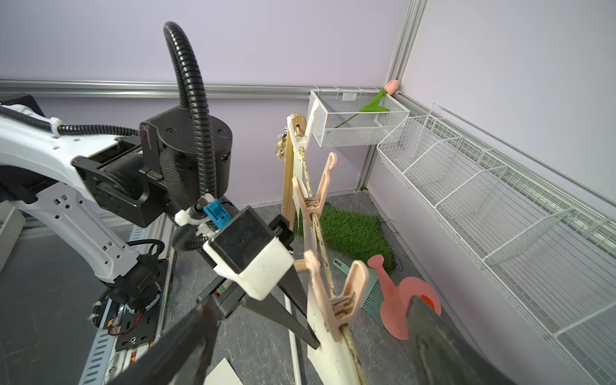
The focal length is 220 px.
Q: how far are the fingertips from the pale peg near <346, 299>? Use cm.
5.2 cm
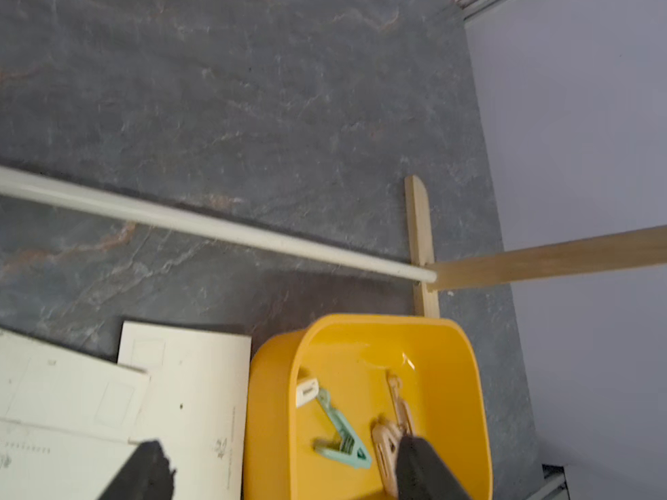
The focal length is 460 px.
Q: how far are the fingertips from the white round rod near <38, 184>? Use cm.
20.7 cm
